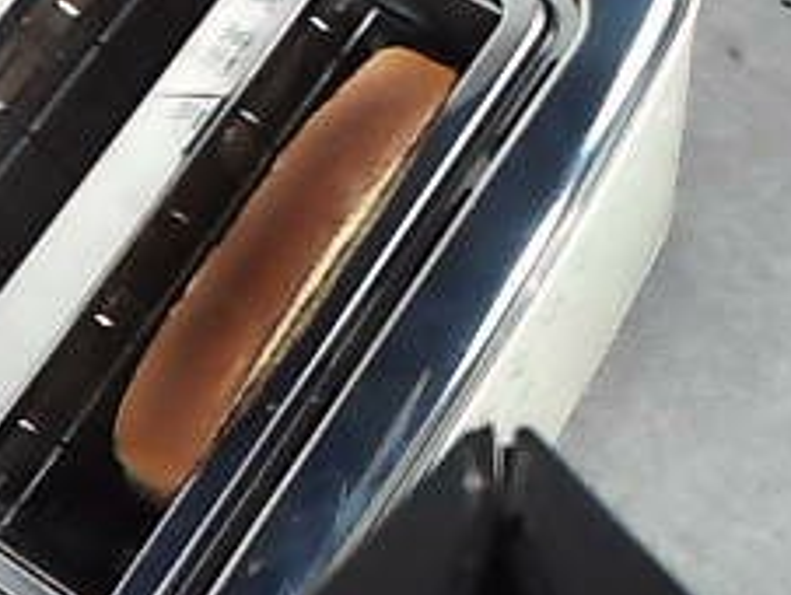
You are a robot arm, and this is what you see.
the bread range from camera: 294 millimeters
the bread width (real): 22 millimeters
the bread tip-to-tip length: 100 millimeters
